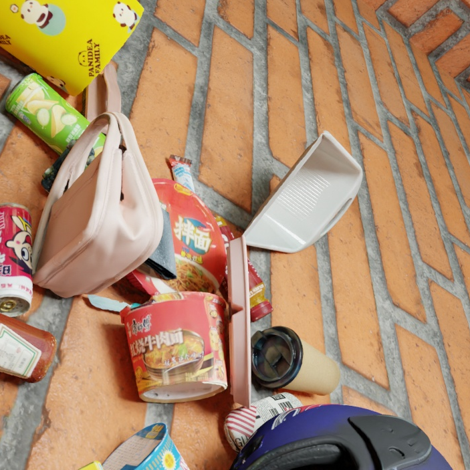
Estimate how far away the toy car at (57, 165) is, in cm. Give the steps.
Edge pixels: (44, 190), (93, 148)
Real size parallel to the image plane ≈ 9.1 cm
Apparent size = √((93 - 44)² + (190 - 148)²) = 65 px
Focal length ≈ 610 px
Distance = focal length · real size / apparent size = 610 · 9.1 / 65 = 85.4 cm
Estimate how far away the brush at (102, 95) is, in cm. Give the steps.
Edge pixels: (112, 61), (88, 120)
Real size parallel to the image plane ≈ 10.4 cm
Apparent size = √((112 - 88)² + (120 - 61)²) = 64 px
Distance = focal length · real size / apparent size = 610 · 10.4 / 64 = 99.1 cm
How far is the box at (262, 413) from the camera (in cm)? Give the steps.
Edge pixels: (227, 440), (291, 393)
Real size parallel to the image plane ≈ 11.0 cm
Apparent size = √((291 - 227)² + (440 - 393)²) = 79 px
Distance = focal length · real size / apparent size = 610 · 11.0 / 79 = 84.9 cm
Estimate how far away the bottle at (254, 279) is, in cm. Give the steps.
Edge pixels: (214, 214), (270, 313)
Real size parallel to the image plane ≈ 18.1 cm
Apparent size = √((270 - 214)² + (313 - 214)²) = 114 px
Distance = focal length · real size / apparent size = 610 · 18.1 / 114 = 96.9 cm
